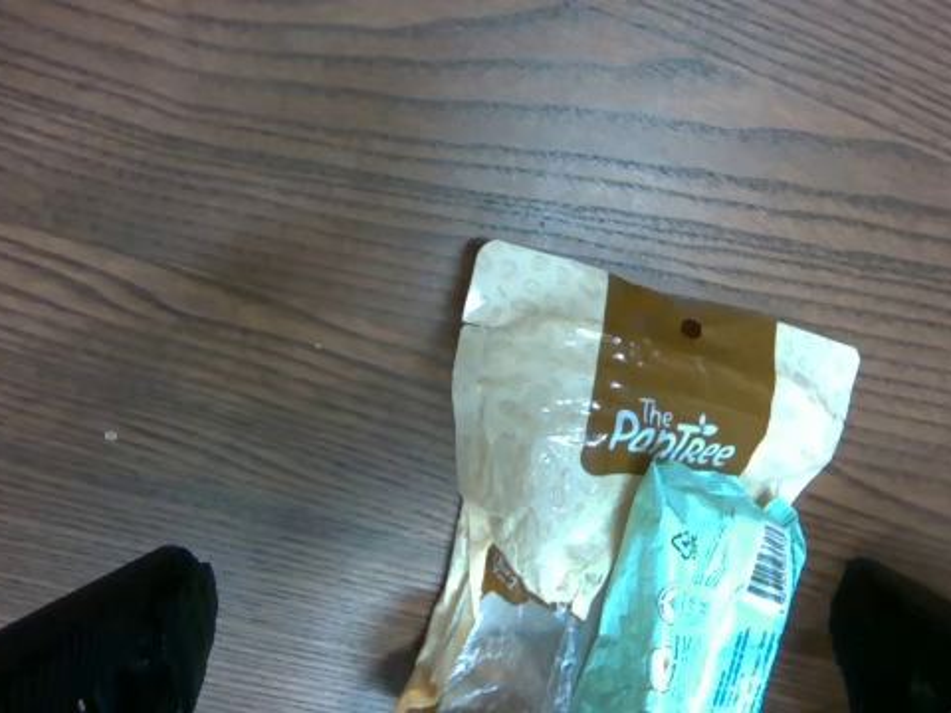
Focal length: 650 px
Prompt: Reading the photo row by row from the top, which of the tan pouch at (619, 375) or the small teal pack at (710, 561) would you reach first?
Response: The tan pouch

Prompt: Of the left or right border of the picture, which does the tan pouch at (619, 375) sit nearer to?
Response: Right

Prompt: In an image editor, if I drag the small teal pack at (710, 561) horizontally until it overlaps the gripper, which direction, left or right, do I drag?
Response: Left

